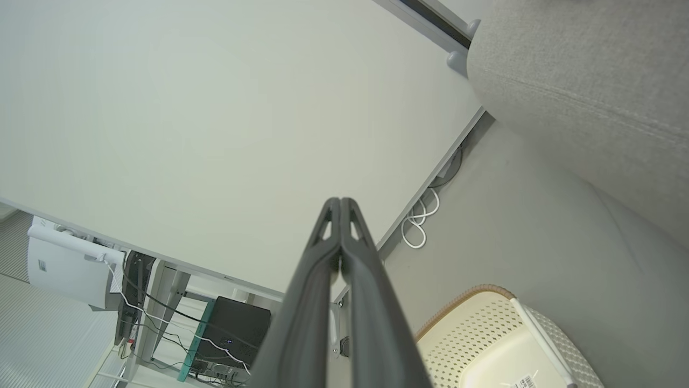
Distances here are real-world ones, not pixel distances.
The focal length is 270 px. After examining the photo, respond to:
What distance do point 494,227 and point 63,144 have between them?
1.150m

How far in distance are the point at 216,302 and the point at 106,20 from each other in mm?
2058

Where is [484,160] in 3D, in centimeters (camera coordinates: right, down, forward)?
(40.8, -9.4, 75.1)

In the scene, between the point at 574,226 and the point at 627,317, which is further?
the point at 574,226

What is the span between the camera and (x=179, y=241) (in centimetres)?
87.7

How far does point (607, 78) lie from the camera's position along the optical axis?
0.182 metres

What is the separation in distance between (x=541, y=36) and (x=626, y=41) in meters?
0.090

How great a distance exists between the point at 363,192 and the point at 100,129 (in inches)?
29.06

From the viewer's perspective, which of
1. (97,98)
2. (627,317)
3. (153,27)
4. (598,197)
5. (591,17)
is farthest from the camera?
(97,98)

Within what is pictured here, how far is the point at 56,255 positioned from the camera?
95.7cm

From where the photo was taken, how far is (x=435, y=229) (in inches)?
32.42

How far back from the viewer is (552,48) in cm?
23.3

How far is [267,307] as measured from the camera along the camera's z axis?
252.7 centimetres

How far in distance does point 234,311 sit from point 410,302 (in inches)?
74.09

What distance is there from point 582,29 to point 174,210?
0.962 m

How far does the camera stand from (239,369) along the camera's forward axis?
168.8 cm

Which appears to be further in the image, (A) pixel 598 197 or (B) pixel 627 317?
(A) pixel 598 197

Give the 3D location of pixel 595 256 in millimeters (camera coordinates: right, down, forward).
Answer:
(432, 108, 430)

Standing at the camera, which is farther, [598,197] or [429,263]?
[429,263]

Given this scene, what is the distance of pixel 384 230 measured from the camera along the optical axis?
3.014ft

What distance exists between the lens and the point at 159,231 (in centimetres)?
85.1

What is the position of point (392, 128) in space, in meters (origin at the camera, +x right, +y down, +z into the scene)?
(0.142, -0.180, 0.738)

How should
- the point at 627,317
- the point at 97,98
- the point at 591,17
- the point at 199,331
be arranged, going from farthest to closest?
the point at 199,331 → the point at 97,98 → the point at 627,317 → the point at 591,17
